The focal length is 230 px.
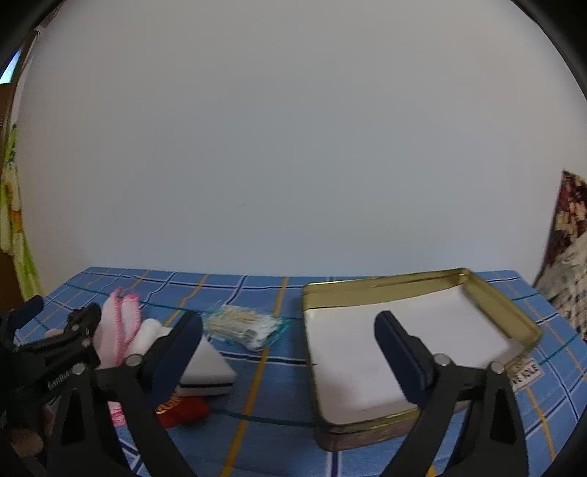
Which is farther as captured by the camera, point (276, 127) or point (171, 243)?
point (171, 243)

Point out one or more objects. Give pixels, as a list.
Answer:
- blue checked tablecloth (264, 367)
- open tin (514, 308)

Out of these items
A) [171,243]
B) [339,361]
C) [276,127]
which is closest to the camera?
[339,361]

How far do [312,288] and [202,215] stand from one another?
0.712 feet

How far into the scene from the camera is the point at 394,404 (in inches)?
6.62

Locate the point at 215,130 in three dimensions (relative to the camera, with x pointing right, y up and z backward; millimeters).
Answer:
(-111, 189, -307)

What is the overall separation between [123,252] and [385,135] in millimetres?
559

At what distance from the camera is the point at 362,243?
36.6cm

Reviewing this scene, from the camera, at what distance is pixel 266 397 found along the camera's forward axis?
0.196 m

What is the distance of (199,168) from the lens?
33.3 cm

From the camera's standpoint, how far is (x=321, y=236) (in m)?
0.367

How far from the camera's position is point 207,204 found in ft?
1.161

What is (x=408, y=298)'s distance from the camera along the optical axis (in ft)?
1.071

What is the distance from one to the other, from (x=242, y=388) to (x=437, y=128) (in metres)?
0.471

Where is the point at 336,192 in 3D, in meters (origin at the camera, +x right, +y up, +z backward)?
(0.077, 0.089, -0.337)

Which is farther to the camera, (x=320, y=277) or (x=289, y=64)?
(x=320, y=277)

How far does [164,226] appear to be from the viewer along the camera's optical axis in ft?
1.235

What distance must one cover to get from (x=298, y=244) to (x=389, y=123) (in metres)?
0.251
